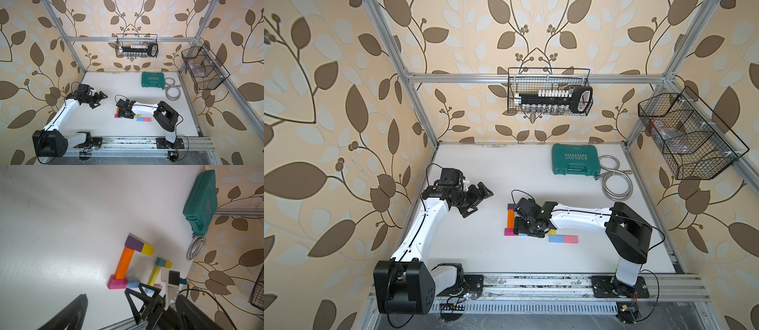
- required lateral move for the yellow bar at 153,275: right
- the teal block at 160,261 L/R: right
- the yellow bar at 153,275 distance along gripper axis (millimeters): 227
